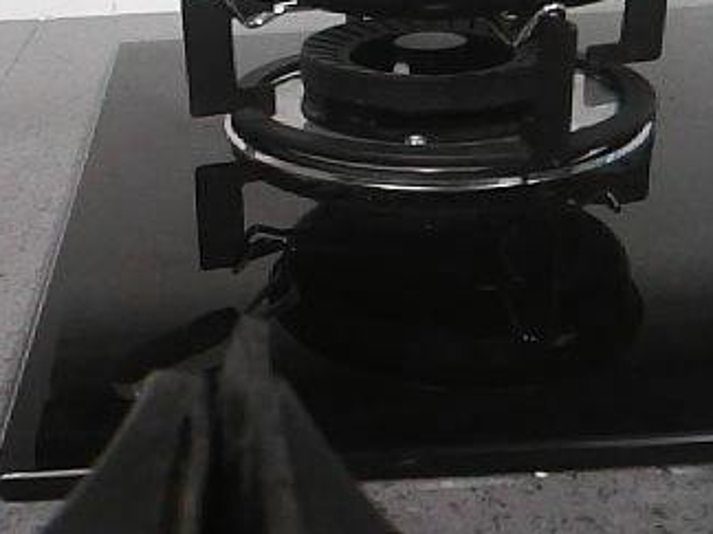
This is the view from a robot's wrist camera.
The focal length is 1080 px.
how far away is point <196, 497> from the camera in this shot
[cm] Format: JSON
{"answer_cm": 10.1}
Point <12, 416> or point <379, 31>, which one's closer? Format: JSON
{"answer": "point <12, 416>"}
Who is nearer to the camera, point <610, 146> or point <232, 530>? Format: JSON
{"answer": "point <232, 530>"}
Where along the depth axis is point <262, 3>, counting from the camera in cm? Format: JSON
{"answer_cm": 42.4}
